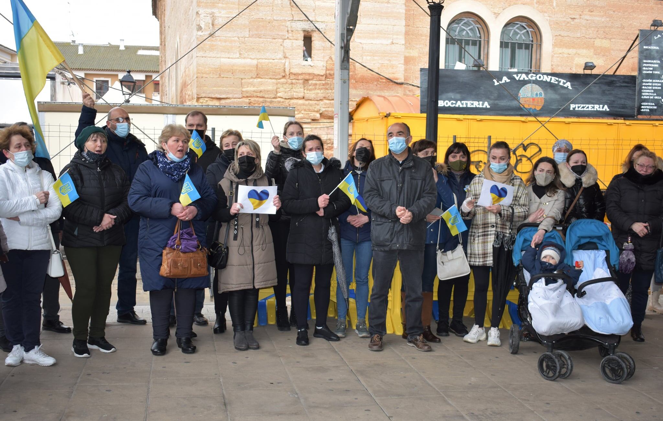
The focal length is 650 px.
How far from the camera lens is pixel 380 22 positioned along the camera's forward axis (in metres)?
17.2

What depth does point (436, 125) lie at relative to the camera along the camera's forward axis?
285 inches

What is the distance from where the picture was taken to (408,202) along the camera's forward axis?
19.1ft

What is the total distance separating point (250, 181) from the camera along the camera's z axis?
19.4 ft

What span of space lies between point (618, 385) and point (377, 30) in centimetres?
1368

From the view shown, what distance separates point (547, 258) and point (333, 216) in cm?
192

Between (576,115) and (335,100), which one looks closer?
(335,100)

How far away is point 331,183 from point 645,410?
3179 mm

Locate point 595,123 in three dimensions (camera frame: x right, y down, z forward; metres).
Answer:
(5.92, -1.96, 14.48)

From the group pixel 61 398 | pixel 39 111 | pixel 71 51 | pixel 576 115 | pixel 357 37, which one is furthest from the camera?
pixel 71 51

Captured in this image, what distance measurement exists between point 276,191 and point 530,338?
2.63 metres

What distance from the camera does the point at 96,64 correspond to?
72.9 m

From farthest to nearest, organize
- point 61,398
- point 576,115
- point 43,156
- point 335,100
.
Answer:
1. point 576,115
2. point 335,100
3. point 43,156
4. point 61,398

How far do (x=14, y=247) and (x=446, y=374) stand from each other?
141 inches

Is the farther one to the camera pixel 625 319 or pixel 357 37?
pixel 357 37

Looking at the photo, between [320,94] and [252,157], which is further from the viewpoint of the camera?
[320,94]

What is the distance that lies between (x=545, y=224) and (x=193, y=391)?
3355 millimetres

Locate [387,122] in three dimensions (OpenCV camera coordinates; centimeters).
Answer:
(117, -185, 1357)

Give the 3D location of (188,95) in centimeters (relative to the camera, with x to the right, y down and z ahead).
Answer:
(-400, -323, 1811)

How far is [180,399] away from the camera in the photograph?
14.9ft

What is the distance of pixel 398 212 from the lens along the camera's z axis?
564 cm

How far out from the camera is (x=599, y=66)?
2019cm

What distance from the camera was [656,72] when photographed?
1255 centimetres
